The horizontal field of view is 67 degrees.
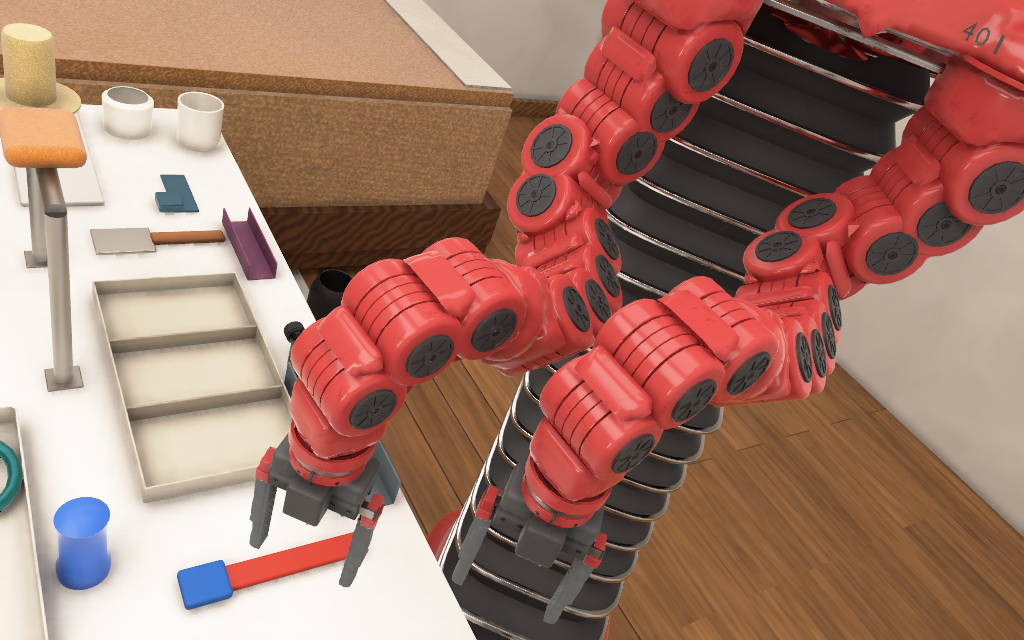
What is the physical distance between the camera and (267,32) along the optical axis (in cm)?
234.5

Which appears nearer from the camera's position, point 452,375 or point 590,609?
point 590,609

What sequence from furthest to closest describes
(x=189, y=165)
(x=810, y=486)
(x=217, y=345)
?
(x=810, y=486) → (x=189, y=165) → (x=217, y=345)

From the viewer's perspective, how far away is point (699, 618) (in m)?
2.037

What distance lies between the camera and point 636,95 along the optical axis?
0.802 m

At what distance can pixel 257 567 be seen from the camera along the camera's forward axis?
95.3 centimetres

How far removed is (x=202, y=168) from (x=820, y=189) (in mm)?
1206

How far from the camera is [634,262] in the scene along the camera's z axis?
3.721 ft

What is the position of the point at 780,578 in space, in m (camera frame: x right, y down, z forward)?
(0.770, 0.741, 2.233)

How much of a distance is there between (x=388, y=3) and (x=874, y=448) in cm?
243.2

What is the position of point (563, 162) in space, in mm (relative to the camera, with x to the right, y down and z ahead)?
(55, -168, 831)

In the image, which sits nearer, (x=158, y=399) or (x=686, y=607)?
(x=158, y=399)

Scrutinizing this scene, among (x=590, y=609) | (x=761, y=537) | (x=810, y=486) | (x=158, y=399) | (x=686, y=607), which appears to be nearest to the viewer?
(x=158, y=399)

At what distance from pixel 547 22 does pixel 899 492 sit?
109.32 inches

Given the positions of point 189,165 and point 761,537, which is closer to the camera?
point 189,165

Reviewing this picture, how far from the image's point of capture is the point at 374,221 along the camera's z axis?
8.467ft

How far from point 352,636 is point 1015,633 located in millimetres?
2296

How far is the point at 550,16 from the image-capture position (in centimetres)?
402.2

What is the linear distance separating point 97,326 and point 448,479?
3.741 feet

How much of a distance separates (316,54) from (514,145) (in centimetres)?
174.7

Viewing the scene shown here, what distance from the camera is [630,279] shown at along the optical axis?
113.1cm

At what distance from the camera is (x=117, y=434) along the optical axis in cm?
105.1

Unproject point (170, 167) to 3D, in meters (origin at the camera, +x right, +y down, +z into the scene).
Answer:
(-0.690, -0.308, 1.573)
